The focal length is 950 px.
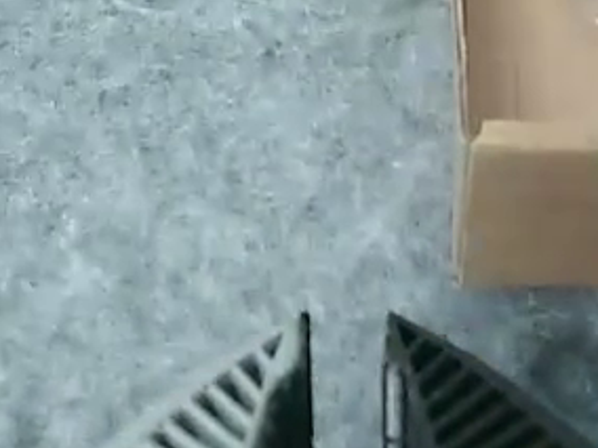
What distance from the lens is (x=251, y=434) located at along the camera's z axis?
0.106 m

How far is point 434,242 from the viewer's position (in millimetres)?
189

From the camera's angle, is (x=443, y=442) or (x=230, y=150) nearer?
(x=443, y=442)

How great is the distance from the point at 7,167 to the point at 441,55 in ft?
0.305

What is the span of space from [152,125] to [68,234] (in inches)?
1.09

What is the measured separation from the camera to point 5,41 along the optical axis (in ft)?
0.700

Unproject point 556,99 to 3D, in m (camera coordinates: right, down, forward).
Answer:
(0.058, -0.028, 0.209)

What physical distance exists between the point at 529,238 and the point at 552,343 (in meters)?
0.024

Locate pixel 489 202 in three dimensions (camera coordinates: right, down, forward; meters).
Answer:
(0.032, -0.004, 0.159)

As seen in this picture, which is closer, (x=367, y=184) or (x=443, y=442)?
(x=443, y=442)

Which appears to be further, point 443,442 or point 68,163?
point 68,163

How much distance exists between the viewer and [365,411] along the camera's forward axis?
177 millimetres

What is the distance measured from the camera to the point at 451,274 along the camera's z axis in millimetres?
186

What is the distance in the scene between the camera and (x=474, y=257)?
0.575 feet

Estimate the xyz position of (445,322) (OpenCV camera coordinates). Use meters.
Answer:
(0.028, 0.019, 0.182)

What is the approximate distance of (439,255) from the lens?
0.188 metres

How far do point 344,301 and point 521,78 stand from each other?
0.069 metres

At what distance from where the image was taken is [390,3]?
0.211 m

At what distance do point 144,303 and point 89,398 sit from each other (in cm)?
2.0

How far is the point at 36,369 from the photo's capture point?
0.188m
